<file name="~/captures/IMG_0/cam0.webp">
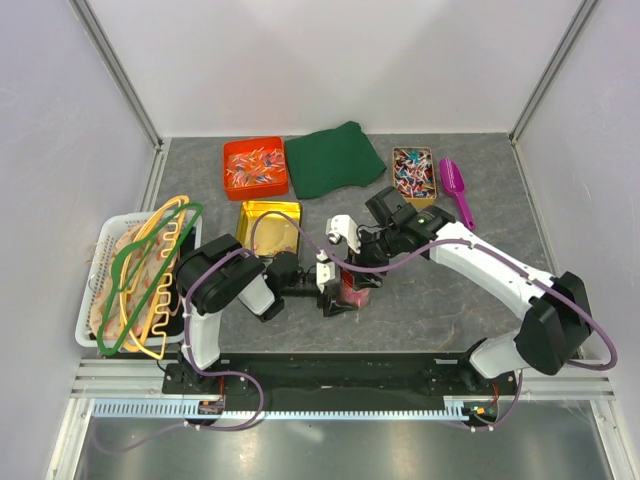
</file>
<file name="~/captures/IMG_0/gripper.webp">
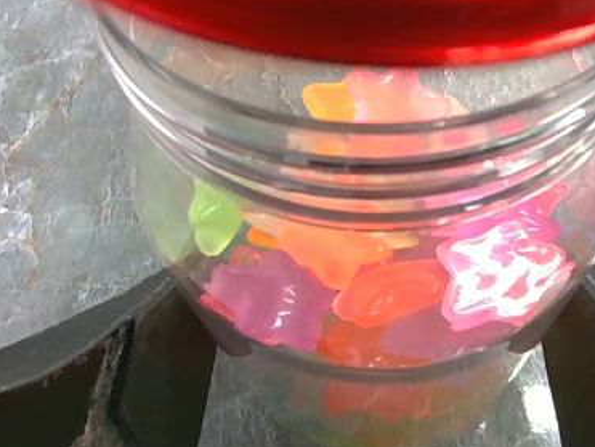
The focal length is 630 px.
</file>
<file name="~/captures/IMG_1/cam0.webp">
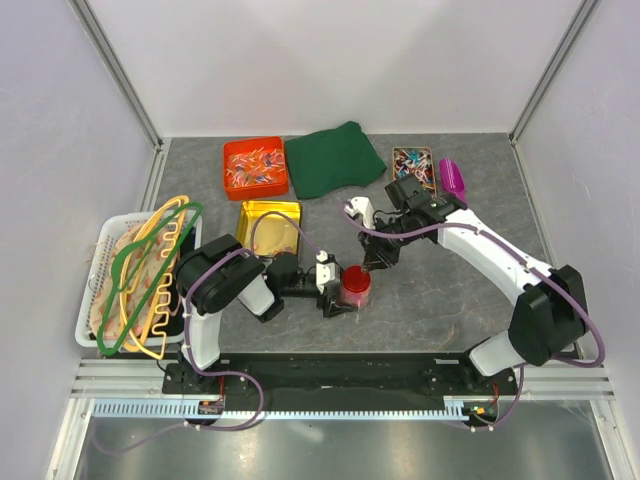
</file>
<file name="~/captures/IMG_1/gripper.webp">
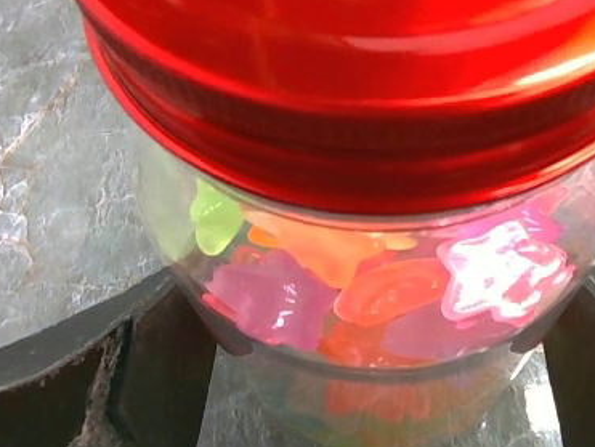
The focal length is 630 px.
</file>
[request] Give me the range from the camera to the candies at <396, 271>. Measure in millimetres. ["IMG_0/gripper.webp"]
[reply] 72
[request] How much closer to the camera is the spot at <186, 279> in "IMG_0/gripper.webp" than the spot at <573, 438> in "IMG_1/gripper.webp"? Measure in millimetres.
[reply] 26
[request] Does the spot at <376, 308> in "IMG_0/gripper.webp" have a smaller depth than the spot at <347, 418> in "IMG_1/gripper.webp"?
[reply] yes
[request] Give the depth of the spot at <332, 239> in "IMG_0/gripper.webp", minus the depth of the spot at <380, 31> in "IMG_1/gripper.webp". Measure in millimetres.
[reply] 25
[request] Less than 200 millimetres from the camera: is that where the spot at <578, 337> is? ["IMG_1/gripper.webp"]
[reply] yes
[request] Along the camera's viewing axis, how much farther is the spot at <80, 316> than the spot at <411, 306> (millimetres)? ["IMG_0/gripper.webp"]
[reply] 30
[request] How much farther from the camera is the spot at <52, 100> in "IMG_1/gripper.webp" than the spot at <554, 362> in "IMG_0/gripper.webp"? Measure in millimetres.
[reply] 97
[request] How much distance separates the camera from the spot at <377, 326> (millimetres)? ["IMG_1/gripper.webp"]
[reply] 74
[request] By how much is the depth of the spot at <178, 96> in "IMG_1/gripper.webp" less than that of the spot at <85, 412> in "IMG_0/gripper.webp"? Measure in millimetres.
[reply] 34
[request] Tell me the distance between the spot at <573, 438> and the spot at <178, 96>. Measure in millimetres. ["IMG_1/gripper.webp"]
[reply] 104
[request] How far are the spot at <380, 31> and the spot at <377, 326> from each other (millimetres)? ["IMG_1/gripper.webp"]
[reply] 39
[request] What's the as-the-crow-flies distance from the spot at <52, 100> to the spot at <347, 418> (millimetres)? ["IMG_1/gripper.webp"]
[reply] 160
